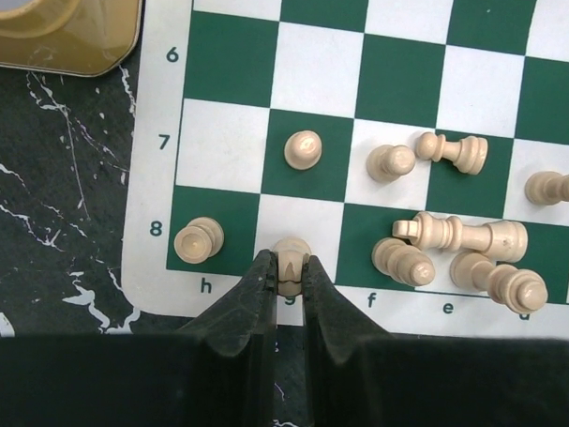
> Give me the direct distance from the board @ column 487, row 80 to the surface at column 131, row 87. [centimetres] Just the number.
15.6
> how much behind the surface at column 42, row 44 is the board @ column 487, row 80
[centimetres] Just the number.
4.2
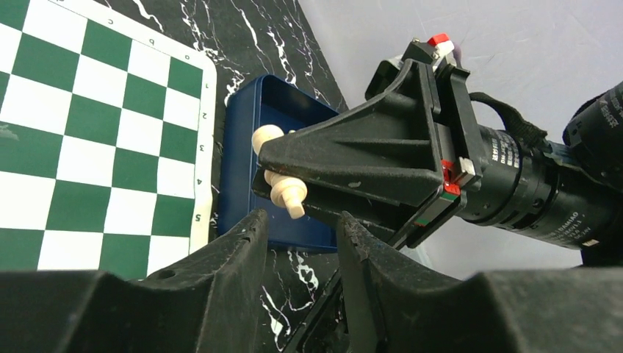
> Give me the direct distance from the surface at column 555, row 217 to the surface at column 236, row 74. [centimetres] Just the number.
34.6
> how much behind the surface at column 32, row 71 is the surface at column 236, row 74
[centimetres] Just the number.
15.4
